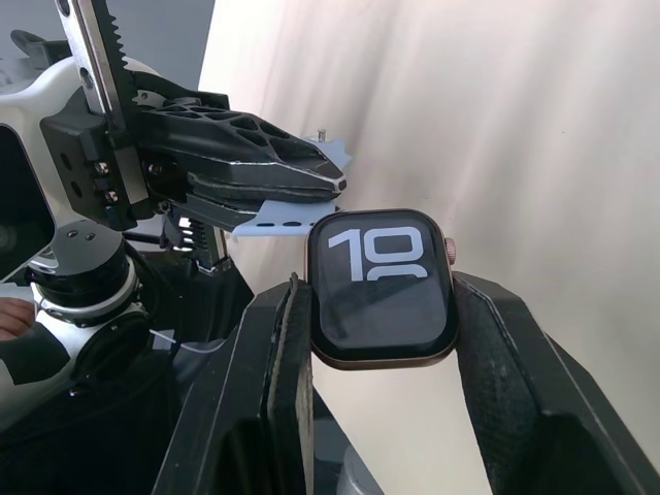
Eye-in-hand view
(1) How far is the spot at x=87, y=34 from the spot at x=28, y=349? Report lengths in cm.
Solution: Around 24.2 centimeters
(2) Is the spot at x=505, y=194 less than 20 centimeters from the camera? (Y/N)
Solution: Y
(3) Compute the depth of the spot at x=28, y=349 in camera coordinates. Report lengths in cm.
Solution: Around 27.0 centimeters
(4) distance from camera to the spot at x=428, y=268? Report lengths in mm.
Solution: Around 95 millimeters
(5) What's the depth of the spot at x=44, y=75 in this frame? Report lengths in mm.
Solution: Around 139 millimeters
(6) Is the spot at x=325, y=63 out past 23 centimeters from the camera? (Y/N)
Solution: Y
